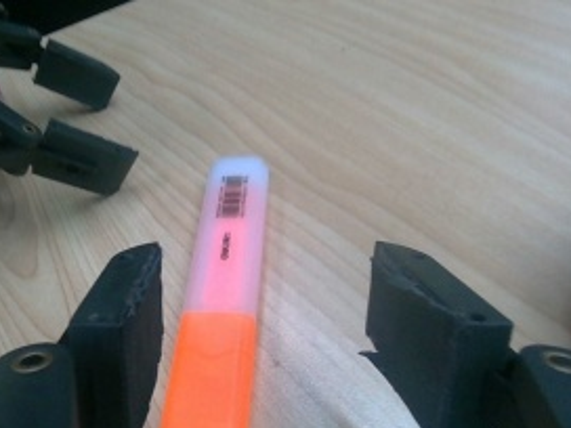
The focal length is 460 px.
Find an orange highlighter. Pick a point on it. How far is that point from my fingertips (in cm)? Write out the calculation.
Where the fingertips would meet: pixel (264, 277), depth: about 11.2 cm
Orange highlighter: pixel (204, 418), depth: about 12.4 cm
Forward = object depth - fingertip depth = 12.4 - 11.2 = 1.2 cm
Right of the fingertips: about -1.5 cm
Down from the fingertips: about 3.9 cm
Distance = sqrt(forward^2 + right^2 + down^2) = sqrt(1.2^2 + (-1.5)^2 + 3.9^2) = 4.3 cm
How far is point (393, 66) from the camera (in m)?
0.249
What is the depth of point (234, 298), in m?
0.149
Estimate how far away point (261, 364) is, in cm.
14.7
